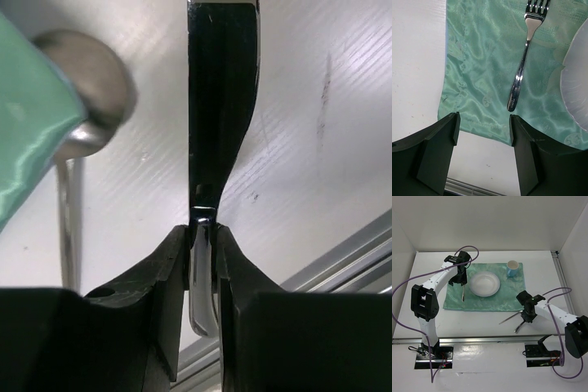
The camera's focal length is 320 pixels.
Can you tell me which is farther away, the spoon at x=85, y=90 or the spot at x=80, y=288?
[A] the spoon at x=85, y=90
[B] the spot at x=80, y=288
[B]
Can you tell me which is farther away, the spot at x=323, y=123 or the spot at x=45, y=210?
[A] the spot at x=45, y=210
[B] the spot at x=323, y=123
[A]
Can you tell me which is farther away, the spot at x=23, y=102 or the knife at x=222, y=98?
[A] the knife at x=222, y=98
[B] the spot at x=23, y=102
[B]
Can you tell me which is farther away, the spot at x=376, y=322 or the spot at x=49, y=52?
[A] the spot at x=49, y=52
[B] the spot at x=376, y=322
[A]
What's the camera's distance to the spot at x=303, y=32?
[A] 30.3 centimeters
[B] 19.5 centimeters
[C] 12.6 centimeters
[C]
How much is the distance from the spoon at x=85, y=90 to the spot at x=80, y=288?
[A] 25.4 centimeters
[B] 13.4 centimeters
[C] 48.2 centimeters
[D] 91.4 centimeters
[B]
